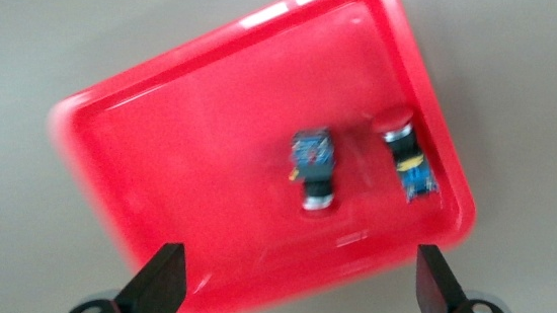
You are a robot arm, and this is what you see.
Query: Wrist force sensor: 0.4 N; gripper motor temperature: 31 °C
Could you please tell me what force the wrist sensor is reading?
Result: The wrist force sensor is reading 0.4 N.
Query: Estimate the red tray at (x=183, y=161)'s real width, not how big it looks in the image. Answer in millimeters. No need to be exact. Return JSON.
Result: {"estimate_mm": 326}
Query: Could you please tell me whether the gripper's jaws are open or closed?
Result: The gripper's jaws are open.
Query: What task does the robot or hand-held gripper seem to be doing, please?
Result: It seems to be picking up or placing small items at a tray.
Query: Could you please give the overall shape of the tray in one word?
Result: Rectangular
